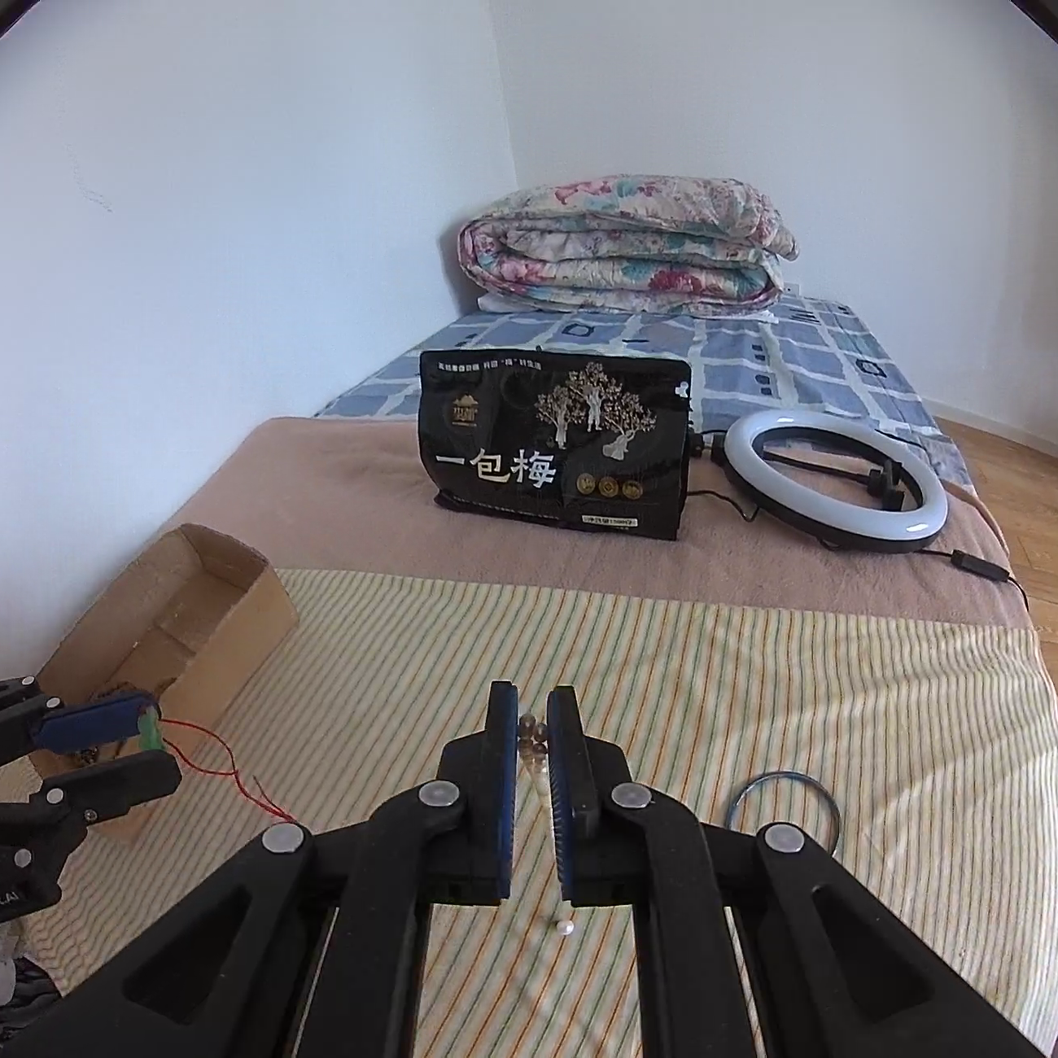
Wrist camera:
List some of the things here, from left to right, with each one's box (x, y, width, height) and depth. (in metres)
1. cardboard box: [31, 524, 267, 317], 0.391 m
2. black plastic bag: [418, 349, 272, 191], 0.397 m
3. folded floral quilt: [459, 176, 339, 141], 0.844 m
4. white ring light: [724, 409, 224, 144], 0.355 m

